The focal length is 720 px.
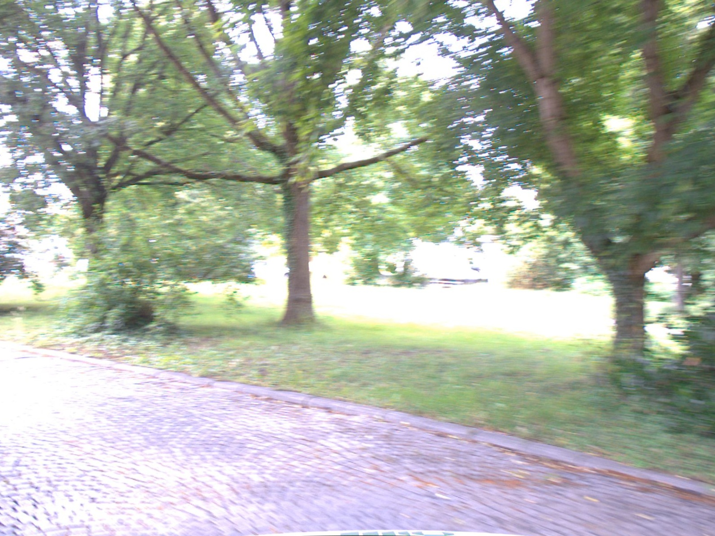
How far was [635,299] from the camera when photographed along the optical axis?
7758mm

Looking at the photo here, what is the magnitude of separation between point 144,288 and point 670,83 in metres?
8.89

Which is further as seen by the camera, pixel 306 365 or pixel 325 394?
pixel 306 365

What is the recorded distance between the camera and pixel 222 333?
12794mm

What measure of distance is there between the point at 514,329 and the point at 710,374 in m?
10.6

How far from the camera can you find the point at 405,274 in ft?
148

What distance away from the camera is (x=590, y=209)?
630 cm

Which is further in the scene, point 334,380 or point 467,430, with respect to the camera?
point 334,380

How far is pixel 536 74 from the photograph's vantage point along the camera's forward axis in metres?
7.17

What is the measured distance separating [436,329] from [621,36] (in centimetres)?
1271

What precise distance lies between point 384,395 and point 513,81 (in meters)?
3.54

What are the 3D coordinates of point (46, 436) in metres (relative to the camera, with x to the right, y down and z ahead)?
(-2.64, 1.36, 6.14)

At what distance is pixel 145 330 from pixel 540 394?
23.8 feet

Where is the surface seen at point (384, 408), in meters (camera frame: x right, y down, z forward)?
(0.26, 1.32, 7.13)

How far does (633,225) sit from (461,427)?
2352 millimetres

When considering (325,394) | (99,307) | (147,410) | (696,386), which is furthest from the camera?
(99,307)

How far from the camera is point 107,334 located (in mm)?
12108

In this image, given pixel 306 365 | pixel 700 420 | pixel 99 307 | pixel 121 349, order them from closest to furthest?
1. pixel 700 420
2. pixel 306 365
3. pixel 121 349
4. pixel 99 307

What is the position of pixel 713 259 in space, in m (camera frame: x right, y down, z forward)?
(2.96, -0.07, 5.98)

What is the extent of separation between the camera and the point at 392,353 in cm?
1141

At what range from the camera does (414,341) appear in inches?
505

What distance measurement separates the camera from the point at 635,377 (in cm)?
659

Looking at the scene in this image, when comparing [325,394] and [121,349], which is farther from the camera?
[121,349]
